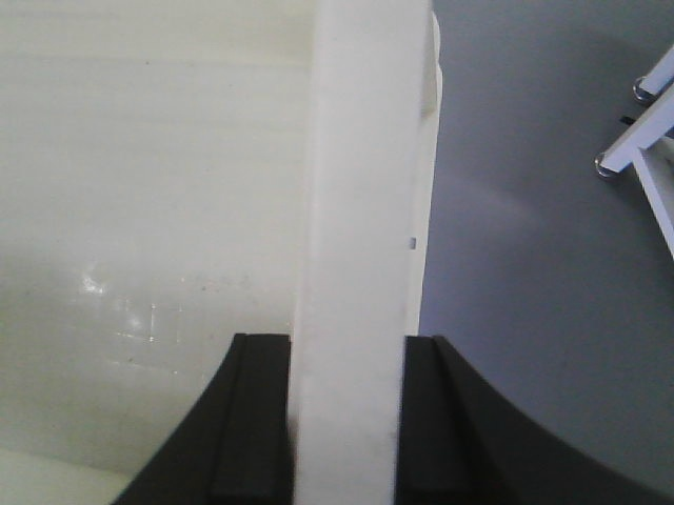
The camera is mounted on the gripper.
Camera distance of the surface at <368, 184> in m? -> I'd estimate 0.082 meters.
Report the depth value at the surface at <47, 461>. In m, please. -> It's 0.304 meters away.
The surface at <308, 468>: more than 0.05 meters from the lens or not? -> Yes
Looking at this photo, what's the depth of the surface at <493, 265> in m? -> Around 1.213 meters.
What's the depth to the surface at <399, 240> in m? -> Around 0.081 meters.
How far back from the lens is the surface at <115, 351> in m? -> About 0.302 meters from the camera.
